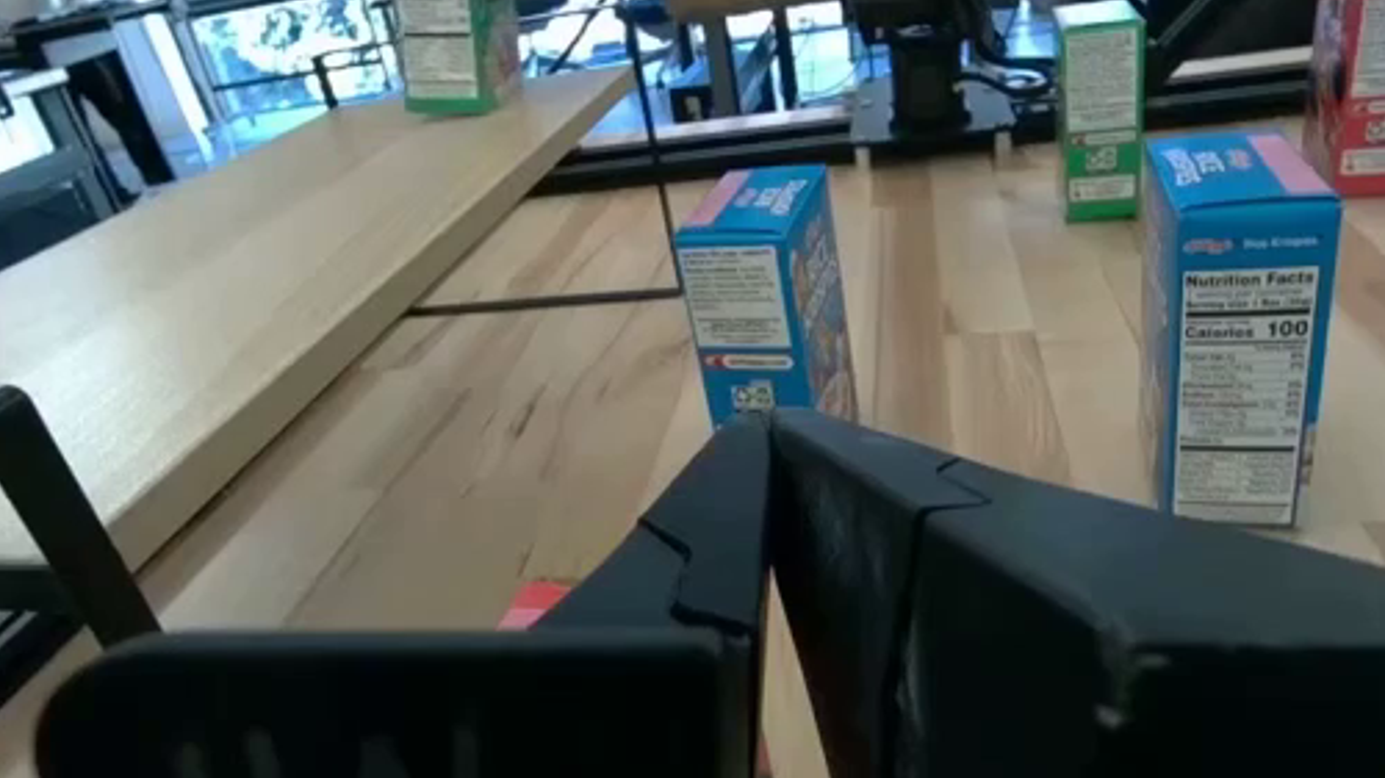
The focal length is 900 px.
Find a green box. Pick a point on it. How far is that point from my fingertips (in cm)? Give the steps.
Where the fingertips would meet: pixel (761, 453), depth ≈ 11.0 cm
Green box: pixel (1103, 23), depth ≈ 49.9 cm
Forward = object depth - fingertip depth = 49.9 - 11.0 = 38.9 cm
Right of the fingertips ≈ 22.8 cm
Down from the fingertips ≈ -17.2 cm
Total distance = √(forward² + right² + down²) = √(38.9² + 22.8² + (-17.2)²) = 48.3 cm
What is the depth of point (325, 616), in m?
0.363
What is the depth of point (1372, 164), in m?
0.507
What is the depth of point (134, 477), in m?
0.184
